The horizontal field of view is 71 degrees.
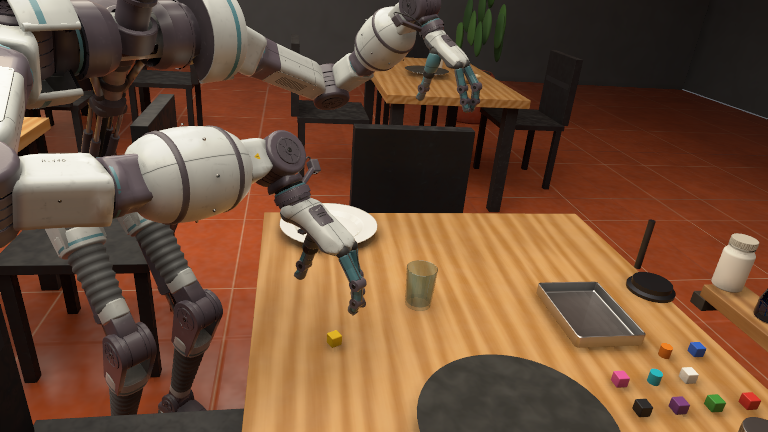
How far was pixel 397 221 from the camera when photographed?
153.5 centimetres

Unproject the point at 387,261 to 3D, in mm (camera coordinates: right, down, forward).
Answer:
(9, 112, 1325)

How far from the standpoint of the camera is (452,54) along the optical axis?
1.322 metres

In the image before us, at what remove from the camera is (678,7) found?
7.622 m

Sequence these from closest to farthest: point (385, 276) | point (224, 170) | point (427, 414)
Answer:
point (224, 170), point (427, 414), point (385, 276)

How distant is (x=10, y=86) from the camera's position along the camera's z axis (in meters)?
0.775

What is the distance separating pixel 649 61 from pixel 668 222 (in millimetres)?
5324

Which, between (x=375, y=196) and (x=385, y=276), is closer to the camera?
(x=385, y=276)

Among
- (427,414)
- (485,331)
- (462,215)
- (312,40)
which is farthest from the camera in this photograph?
(312,40)

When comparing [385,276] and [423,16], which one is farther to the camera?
[423,16]

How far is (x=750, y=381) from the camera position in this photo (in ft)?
3.353

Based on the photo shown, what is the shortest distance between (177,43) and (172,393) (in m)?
1.100

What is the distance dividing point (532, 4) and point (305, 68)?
261.00 inches

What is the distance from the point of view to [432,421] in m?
0.832

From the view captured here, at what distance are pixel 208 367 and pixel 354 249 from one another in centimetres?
130.9

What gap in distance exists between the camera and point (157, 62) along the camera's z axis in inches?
49.10

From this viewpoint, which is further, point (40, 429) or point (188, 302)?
point (188, 302)

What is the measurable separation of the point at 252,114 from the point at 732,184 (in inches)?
164.88

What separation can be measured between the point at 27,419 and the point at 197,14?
2.986ft

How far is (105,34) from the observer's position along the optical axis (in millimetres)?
1032

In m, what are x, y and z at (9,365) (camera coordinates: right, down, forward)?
(-0.701, 0.280, 1.011)

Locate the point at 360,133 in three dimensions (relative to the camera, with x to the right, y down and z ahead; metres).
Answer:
(-0.075, -0.264, 1.726)

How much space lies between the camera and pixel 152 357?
137.5cm
